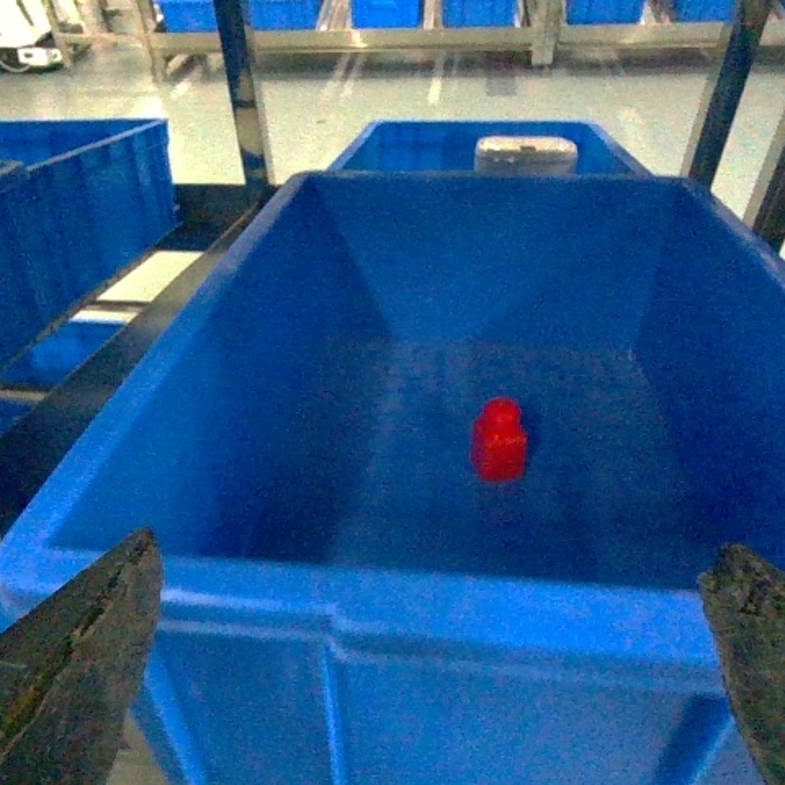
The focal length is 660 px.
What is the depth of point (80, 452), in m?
0.255
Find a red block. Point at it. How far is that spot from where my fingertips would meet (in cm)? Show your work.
Where the fingertips would meet: at (432, 554), depth: about 10.1 cm
Red block: at (501, 439), depth: about 47.2 cm
Forward = object depth - fingertip depth = 47.2 - 10.1 = 37.1 cm
Right of the fingertips: about 8.3 cm
Down from the fingertips: about 0.1 cm
Distance = sqrt(forward^2 + right^2 + down^2) = sqrt(37.1^2 + 8.3^2 + 0.1^2) = 38.0 cm
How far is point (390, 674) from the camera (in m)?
0.210
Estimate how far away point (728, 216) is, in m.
0.484
